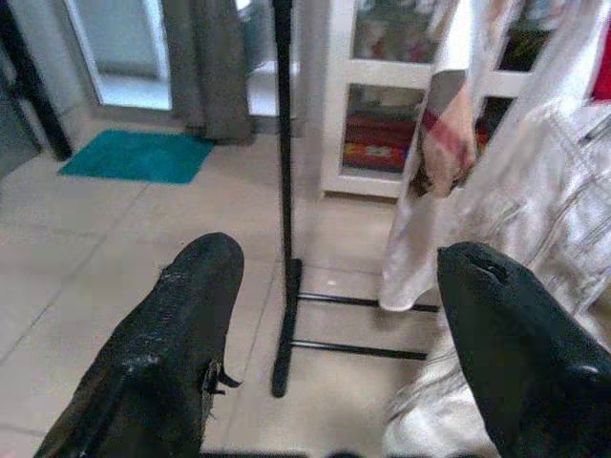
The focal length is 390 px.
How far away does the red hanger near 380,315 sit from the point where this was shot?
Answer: I can't tell, because I don't see any red hanger.
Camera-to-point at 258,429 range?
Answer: Roughly 75.3cm.
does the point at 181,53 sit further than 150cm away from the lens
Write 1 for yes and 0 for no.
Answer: 0
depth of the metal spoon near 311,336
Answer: This image doesn't seem to have a metal spoon in it.
